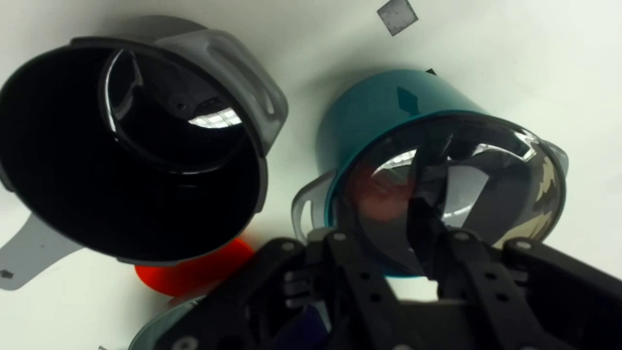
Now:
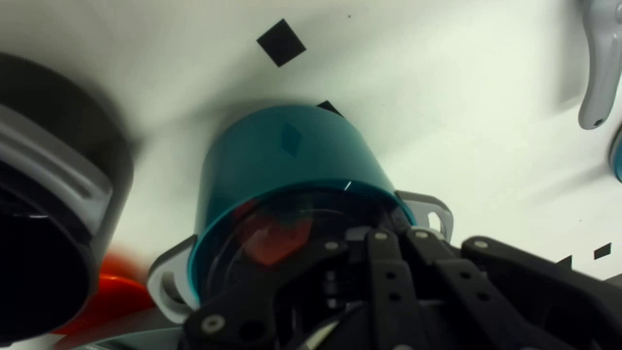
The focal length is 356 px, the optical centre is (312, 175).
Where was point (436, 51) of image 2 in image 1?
[535, 19]
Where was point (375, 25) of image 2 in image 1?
out of view
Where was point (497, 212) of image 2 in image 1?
[586, 190]
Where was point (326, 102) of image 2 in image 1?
[431, 70]
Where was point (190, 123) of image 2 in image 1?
[310, 91]
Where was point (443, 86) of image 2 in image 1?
[540, 54]
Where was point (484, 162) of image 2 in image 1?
[575, 134]
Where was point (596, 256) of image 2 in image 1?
out of view
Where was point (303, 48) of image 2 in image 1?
[416, 18]
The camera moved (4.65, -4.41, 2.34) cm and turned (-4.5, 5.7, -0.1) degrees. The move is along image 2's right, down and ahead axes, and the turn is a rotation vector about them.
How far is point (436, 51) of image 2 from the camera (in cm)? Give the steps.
Same point in image 1: (535, 19)
Lens distortion: small
With the camera's turn undone = (535, 19) rotated by (4.5, -5.7, 0.1) degrees = (496, -5)
Disparity in x = 496 - 436 = 60 px
Pixels from centre = 496 - 312 = 184 px
Depth = (focal length * move right - pixels from centre * move ahead) / disparity = (356 * 4.65 - 184 * 2.34) / 60 = (1655.4 - 430.56) / 60 = 1224.84 / 60 = 20.4 cm
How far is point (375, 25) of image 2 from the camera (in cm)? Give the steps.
Same point in image 1: out of view, so can't triangulate
Depth by eye ~ 19.0 cm
